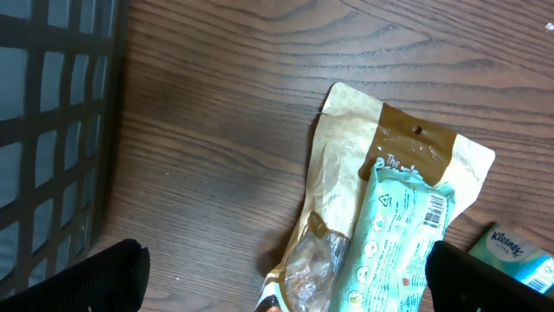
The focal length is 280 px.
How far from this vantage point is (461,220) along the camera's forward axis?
0.835 ft

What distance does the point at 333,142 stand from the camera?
21.3 cm

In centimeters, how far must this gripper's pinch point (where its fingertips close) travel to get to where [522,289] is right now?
6.5

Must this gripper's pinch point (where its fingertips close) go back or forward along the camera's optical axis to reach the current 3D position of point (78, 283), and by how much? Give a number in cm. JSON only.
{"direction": "back", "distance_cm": 3.0}

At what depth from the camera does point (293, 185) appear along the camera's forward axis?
0.794 ft

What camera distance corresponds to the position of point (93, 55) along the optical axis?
5.98 inches

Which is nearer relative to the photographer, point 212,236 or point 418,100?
point 418,100

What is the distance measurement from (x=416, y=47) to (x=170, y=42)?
187mm

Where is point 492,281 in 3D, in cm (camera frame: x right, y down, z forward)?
(5.1, 2.9, 6.6)

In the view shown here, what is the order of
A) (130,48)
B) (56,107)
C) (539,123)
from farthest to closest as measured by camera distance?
(539,123) > (130,48) > (56,107)

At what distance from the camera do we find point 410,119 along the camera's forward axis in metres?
0.225

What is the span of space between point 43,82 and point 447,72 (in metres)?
0.256

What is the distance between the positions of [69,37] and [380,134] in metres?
0.198

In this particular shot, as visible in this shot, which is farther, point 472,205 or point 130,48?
point 472,205

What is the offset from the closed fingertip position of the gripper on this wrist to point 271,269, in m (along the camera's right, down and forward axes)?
(-0.006, 0.072, 0.169)

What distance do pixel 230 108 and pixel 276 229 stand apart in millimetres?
113

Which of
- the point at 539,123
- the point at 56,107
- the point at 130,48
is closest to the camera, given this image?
the point at 56,107

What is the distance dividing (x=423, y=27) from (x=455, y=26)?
24 mm

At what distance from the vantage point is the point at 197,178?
0.239 m

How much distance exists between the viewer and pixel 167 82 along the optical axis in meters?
0.217

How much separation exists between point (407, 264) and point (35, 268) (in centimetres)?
23.4

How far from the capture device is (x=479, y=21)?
0.688ft

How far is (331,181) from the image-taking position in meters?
0.213

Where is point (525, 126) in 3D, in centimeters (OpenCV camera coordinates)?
(20.6, -2.5, 23.2)

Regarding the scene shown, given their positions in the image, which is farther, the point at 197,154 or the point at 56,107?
the point at 197,154

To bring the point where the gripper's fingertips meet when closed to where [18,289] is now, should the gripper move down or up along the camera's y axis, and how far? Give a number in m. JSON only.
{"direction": "down", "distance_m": 0.030}

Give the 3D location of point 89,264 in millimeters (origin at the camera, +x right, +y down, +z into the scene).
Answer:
(-49, 28, 72)
